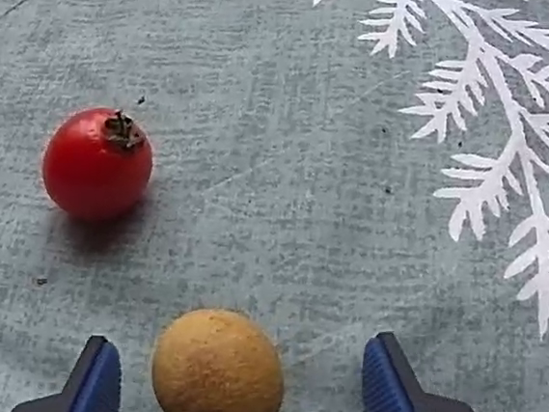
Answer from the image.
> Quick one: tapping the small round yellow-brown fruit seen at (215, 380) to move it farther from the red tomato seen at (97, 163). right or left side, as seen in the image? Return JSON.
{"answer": "left"}
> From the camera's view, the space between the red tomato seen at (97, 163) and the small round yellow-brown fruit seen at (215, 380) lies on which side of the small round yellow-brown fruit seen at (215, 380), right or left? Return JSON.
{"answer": "left"}
